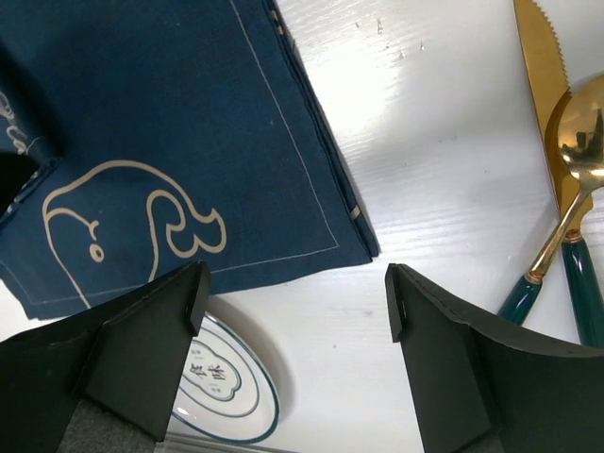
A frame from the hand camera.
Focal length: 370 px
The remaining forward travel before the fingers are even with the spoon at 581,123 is 0.056 metres.
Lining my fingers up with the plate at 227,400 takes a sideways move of 0.077 metres left.
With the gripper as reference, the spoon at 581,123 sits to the right.
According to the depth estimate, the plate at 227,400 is 0.370 metres from the camera.
